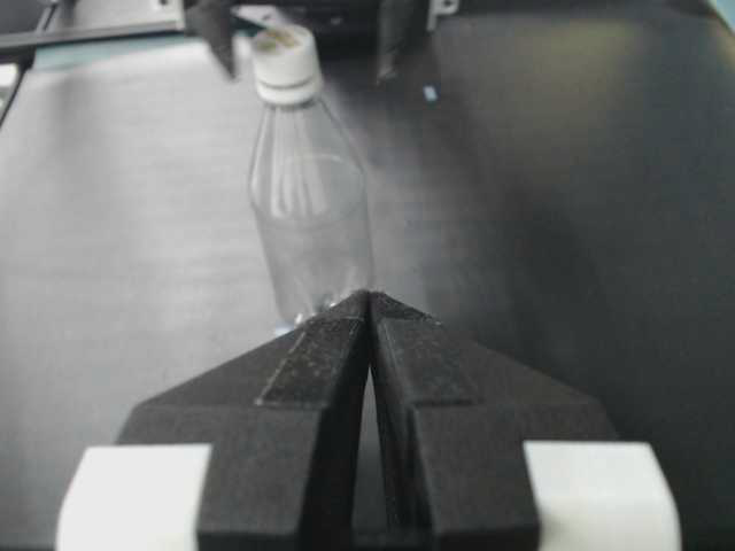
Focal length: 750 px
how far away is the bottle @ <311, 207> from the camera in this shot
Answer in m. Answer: 0.322 metres.
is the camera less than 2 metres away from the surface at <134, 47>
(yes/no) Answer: Yes.
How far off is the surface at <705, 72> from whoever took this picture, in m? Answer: 0.657 metres.
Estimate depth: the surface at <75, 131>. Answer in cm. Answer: 67.8 centimetres.
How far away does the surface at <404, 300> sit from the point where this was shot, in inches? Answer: 19.6 inches.
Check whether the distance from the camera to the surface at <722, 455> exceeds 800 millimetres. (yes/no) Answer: No.
